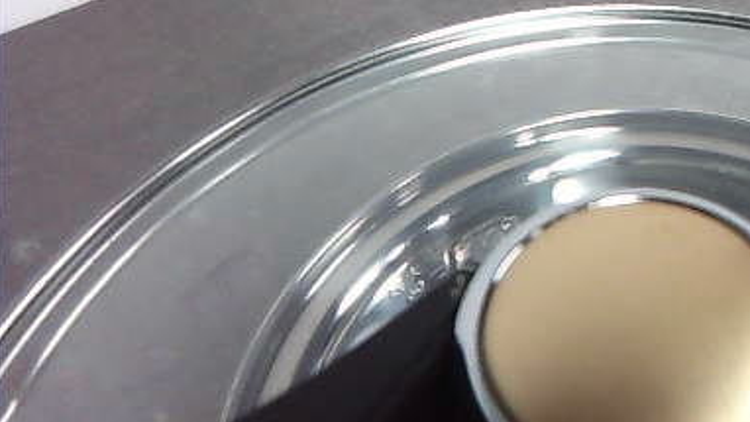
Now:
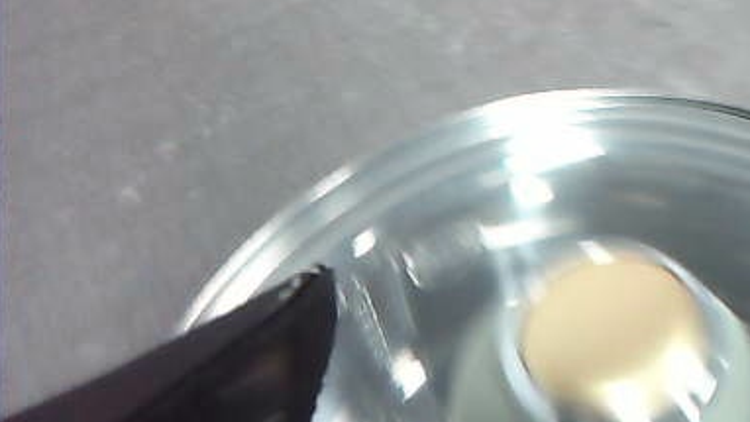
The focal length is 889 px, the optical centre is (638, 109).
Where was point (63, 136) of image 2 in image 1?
[127, 158]
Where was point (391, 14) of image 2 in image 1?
hidden
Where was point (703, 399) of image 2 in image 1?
moved
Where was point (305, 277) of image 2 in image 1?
on the gripper
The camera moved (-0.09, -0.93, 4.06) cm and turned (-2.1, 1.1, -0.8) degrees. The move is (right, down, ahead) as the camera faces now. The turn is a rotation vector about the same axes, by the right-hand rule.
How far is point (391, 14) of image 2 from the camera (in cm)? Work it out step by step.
In image 1: hidden, so can't triangulate
Depth ~ 54.4 cm
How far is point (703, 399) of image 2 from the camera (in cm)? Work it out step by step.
In image 1: it moved, so can't triangulate
Depth ~ 19.2 cm
